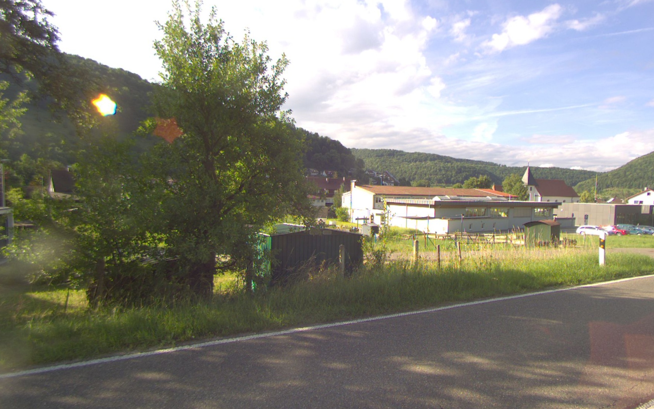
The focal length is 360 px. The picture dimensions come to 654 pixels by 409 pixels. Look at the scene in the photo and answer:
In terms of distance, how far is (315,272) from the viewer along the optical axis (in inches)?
313

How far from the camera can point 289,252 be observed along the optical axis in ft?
28.5

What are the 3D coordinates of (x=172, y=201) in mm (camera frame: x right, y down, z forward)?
(-2371, -39, 5658)

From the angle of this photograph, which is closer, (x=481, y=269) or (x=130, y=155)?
(x=130, y=155)

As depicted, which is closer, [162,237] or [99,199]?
[99,199]

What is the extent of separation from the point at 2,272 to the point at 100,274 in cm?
921

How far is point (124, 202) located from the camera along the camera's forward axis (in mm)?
4983

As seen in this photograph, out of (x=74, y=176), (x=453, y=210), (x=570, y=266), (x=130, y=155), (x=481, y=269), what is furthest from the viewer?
(x=453, y=210)

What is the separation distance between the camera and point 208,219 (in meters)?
6.59

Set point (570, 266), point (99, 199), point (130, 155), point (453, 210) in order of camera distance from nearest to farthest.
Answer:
1. point (99, 199)
2. point (130, 155)
3. point (570, 266)
4. point (453, 210)

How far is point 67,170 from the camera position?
20.6ft

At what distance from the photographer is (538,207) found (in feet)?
227

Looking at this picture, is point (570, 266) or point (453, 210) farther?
point (453, 210)

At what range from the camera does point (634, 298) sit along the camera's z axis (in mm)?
6266

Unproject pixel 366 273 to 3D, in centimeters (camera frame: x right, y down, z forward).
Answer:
(88, 146, 797)

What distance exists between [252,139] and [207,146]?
994mm

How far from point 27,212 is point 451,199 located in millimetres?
57217

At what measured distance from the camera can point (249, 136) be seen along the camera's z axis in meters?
6.56

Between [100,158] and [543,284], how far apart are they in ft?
28.8

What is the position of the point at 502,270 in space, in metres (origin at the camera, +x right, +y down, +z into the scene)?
(3.78, 1.36, 7.74)

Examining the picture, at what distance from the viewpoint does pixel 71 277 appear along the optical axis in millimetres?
5693

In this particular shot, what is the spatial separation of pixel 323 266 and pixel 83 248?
4317mm

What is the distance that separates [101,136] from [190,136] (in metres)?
1.52
